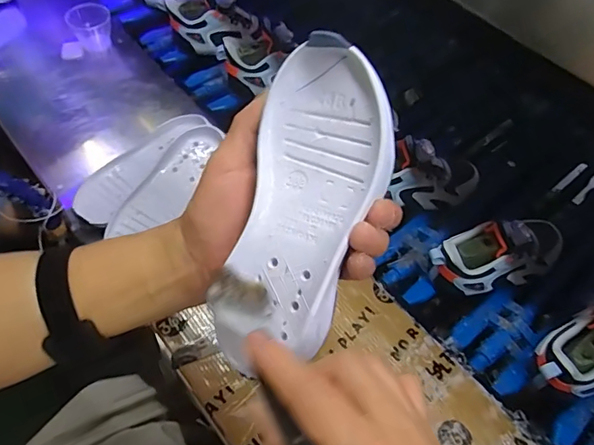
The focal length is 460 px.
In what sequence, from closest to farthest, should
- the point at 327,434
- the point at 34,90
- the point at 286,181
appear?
the point at 327,434, the point at 286,181, the point at 34,90

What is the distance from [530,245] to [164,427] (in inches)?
18.23

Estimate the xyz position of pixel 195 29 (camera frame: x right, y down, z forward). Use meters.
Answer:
(-0.159, -0.302, 0.724)

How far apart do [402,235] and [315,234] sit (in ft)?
1.160

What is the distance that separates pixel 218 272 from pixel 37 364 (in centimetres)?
15.2

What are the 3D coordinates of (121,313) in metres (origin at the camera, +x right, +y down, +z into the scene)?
(-0.119, 0.062, 0.315)

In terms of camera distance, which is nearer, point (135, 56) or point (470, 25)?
point (135, 56)

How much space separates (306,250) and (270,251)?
0.94 inches

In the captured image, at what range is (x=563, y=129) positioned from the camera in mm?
881

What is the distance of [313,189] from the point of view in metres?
0.284

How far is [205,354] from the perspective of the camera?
478 millimetres

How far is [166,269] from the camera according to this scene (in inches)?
12.20

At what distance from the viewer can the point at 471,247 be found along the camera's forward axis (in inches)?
20.52

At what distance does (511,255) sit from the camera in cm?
52.2

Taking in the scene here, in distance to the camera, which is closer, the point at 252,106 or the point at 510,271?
the point at 252,106

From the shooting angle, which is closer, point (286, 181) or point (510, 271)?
point (286, 181)

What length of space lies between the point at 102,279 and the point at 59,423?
27.2 centimetres

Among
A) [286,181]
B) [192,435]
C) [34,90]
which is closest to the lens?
[286,181]

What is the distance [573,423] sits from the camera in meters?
0.481

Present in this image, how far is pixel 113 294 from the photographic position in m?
0.311

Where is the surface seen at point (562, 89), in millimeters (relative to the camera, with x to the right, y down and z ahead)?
(489, -245, 853)

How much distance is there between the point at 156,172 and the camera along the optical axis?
54.6 cm

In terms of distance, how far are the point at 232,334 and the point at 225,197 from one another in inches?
3.32
